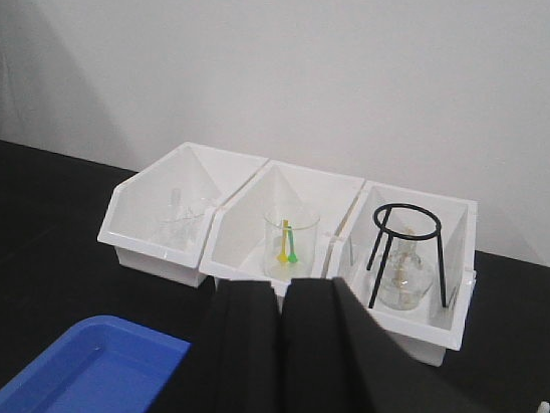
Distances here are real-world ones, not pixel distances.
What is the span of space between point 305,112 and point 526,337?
447 millimetres

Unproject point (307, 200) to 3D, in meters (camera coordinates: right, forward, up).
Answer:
(0.053, 0.797, 0.009)

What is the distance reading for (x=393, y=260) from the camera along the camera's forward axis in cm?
61.8

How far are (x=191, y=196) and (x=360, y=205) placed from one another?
12.16 inches

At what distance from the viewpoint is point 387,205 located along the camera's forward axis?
648 mm

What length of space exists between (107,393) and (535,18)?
67.5 cm

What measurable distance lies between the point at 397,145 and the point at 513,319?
0.29m

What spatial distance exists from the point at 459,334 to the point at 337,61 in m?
0.42

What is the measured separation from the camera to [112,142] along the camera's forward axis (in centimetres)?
99.9

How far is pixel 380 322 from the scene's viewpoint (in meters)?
0.56

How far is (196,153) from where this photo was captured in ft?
2.79

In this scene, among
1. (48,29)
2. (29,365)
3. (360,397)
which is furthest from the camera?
(48,29)

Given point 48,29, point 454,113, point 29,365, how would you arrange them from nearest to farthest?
1. point 29,365
2. point 454,113
3. point 48,29

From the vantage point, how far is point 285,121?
82.6cm

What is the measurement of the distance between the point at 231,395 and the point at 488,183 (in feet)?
2.44

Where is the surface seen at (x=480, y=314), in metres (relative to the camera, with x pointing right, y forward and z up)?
(0.271, 0.665, -0.142)

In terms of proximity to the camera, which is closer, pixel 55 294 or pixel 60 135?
pixel 55 294

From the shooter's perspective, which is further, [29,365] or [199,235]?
[199,235]

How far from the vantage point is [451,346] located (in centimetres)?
53.6

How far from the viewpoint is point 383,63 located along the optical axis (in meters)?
0.72

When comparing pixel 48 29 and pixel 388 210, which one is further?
pixel 48 29

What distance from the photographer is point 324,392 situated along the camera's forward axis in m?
0.08

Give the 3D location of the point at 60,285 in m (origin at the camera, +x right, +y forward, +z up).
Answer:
(-0.293, 0.694, -0.108)
